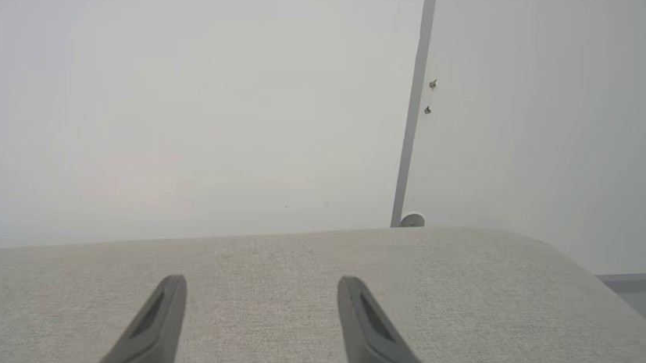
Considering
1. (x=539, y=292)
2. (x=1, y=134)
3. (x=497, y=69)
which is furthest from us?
(x=497, y=69)

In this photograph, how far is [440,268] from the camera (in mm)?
393

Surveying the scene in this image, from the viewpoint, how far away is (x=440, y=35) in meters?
0.604

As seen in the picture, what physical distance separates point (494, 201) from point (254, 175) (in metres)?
0.436

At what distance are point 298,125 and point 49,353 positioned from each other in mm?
410

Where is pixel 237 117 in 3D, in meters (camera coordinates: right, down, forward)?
(-0.118, -0.089, 0.541)

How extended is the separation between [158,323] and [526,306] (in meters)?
0.348

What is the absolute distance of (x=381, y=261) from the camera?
394 millimetres

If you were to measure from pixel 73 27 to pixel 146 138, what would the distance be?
0.527 ft

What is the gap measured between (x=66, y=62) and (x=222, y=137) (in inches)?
8.75

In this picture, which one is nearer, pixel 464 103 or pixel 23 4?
pixel 23 4

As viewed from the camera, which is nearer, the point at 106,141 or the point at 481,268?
the point at 481,268

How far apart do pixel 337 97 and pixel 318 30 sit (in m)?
0.090

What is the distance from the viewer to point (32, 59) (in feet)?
1.497

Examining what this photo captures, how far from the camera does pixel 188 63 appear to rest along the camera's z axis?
50.1cm

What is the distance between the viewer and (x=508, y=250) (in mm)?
441

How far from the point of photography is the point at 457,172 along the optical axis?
0.705m

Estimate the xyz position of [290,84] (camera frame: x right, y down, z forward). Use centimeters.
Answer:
(-4.4, -13.0, 53.9)

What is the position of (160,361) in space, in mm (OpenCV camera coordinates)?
(-35, 39, 77)

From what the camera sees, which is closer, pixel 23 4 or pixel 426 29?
pixel 23 4

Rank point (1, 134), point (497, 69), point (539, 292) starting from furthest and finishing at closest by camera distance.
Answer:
point (497, 69) → point (1, 134) → point (539, 292)

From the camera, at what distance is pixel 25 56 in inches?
17.84

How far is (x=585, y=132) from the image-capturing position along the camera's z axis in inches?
28.34
